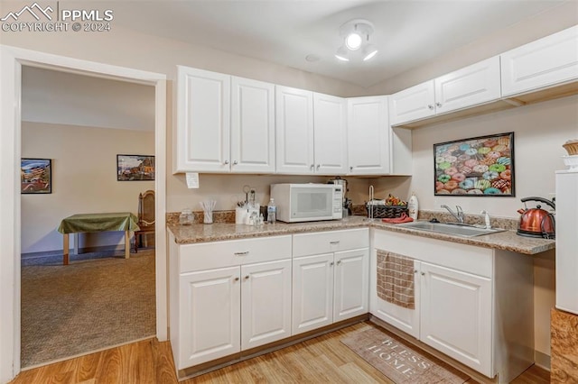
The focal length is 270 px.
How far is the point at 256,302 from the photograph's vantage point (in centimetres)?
193

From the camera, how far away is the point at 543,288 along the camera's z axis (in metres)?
1.87

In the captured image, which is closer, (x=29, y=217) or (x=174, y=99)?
(x=174, y=99)

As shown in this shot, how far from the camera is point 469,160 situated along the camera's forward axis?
2.31m

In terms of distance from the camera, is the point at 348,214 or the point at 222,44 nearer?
the point at 222,44

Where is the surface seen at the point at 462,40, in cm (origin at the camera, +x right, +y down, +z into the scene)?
(143, -125, 224)

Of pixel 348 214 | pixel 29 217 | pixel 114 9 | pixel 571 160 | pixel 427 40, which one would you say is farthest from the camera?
pixel 29 217

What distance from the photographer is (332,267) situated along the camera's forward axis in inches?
88.3

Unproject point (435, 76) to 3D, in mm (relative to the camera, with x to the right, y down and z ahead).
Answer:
(1380, -1091, 2559)

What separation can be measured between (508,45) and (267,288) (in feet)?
8.45

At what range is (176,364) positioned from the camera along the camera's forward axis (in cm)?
179

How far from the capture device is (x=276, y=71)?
8.93 ft

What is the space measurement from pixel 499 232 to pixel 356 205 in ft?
4.73

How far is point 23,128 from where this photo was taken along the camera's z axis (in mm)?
4762

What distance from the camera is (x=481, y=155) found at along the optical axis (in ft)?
7.33

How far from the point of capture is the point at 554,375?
1.45 meters

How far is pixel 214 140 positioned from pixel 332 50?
1319 mm

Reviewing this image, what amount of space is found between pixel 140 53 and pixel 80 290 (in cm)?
283

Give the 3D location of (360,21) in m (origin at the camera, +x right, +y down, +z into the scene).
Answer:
(0.51, -1.21, 1.92)

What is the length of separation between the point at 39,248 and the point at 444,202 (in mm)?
6397

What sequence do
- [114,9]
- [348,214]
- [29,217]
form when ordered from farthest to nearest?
[29,217]
[348,214]
[114,9]

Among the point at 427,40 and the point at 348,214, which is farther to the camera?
the point at 348,214

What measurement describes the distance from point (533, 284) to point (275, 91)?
243cm
